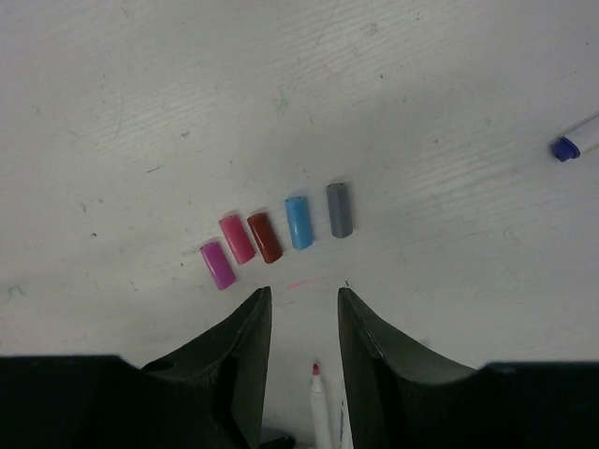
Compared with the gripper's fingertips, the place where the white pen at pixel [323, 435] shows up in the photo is lower.
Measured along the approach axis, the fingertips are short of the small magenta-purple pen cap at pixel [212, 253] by 2.3 inches.
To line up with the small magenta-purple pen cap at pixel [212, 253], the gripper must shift left.
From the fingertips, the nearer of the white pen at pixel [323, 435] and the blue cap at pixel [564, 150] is the blue cap.
